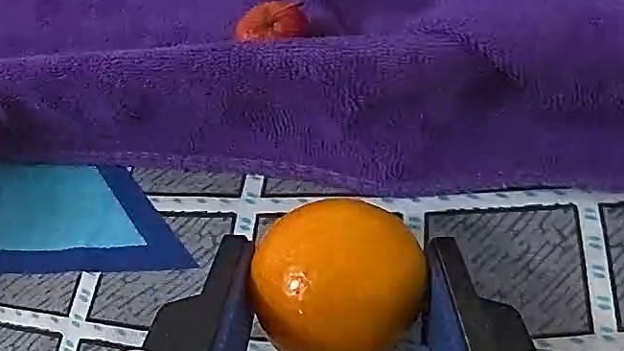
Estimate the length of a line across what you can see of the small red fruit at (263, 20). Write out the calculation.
Actual size ≈ 2.1 cm
Edge pixels: (238, 22), (310, 19)
Size in pixels = √((310 - 238)² + (22 - 19)²) = 72 px
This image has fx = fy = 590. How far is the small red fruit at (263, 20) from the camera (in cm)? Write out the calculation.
Distance from the camera = focal length · actual size / size in pixels = 590 · 2.1 / 72 = 17.2 cm
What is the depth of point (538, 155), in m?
0.134
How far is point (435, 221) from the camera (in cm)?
13.8
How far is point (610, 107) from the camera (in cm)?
12.6
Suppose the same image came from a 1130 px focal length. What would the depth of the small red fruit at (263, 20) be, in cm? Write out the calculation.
Distance from the camera = focal length · actual size / size in pixels = 1130 · 2.1 / 72 = 33.0 cm
